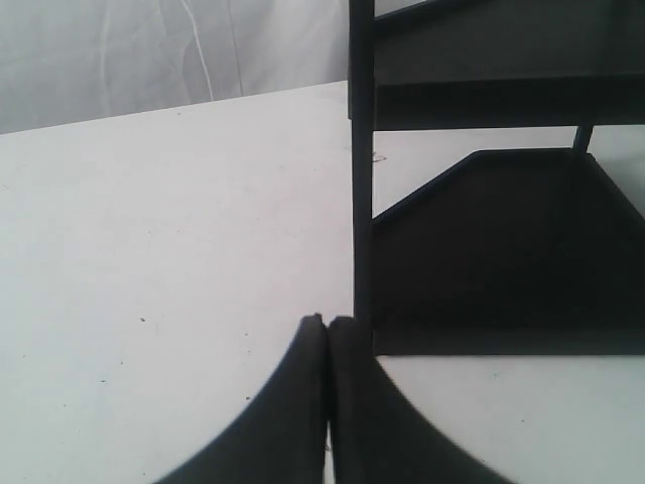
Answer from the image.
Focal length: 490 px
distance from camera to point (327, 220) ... 486 mm
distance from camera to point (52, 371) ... 342 mm
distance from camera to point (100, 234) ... 490 mm
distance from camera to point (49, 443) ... 292 mm
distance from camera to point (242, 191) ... 546 mm
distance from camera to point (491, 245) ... 417 mm
